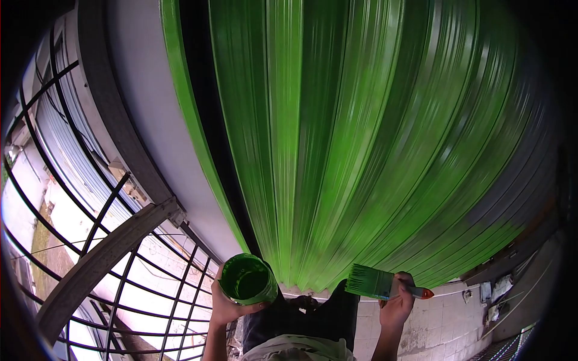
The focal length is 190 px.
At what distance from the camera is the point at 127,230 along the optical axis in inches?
15.28

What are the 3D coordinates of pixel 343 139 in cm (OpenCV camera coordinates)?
(13.3, -11.2, 41.8)

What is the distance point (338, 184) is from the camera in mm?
516

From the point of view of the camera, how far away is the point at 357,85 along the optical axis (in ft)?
1.00

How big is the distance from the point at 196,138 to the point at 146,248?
2445 mm

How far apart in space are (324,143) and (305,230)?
454 mm

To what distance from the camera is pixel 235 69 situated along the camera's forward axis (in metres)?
0.30

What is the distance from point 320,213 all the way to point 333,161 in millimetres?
263

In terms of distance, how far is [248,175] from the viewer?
536mm

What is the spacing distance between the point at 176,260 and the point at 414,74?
2572mm

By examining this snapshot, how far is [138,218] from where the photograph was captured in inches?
17.32

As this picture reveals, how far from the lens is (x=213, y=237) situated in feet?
2.70

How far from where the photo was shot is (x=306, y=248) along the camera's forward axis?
959 mm

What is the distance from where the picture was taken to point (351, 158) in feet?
1.39

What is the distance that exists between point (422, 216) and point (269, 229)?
64.9 cm

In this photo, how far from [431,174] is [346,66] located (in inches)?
16.00

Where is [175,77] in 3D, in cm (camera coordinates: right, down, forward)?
(-20.9, -20.5, 25.7)

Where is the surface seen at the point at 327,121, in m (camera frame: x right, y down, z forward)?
(0.094, -0.152, 0.401)
